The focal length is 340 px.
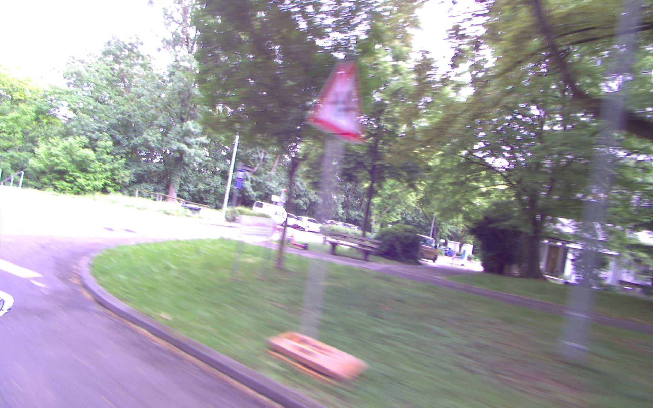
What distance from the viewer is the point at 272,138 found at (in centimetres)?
875

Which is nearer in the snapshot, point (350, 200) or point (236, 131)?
point (236, 131)

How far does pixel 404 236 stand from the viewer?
59.3 ft

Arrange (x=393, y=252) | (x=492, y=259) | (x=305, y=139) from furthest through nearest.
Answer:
(x=492, y=259) > (x=393, y=252) > (x=305, y=139)

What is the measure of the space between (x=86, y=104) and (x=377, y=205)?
28475mm

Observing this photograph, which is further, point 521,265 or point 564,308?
point 521,265

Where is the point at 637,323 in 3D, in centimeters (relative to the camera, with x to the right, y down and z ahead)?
(820, 281, 888)

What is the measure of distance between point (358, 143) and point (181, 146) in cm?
2868

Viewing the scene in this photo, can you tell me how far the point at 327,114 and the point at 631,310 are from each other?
38.7 ft

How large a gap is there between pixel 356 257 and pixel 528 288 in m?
6.28

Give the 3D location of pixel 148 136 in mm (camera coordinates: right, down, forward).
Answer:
(-14626, -6038, 27315)

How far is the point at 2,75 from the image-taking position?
3698 cm

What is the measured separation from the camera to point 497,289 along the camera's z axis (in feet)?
36.4

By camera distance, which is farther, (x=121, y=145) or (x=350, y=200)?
(x=350, y=200)

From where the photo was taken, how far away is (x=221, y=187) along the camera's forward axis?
1391 inches

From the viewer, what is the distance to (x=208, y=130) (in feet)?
29.3

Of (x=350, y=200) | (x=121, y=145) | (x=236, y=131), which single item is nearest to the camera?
(x=236, y=131)

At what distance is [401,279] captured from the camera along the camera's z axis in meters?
9.49

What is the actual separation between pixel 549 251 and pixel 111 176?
117 feet

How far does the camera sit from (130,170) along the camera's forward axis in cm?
2805

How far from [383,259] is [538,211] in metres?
8.32

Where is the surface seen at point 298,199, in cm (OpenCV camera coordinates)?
(-458, -207, 5254)

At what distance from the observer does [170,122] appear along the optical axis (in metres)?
30.5
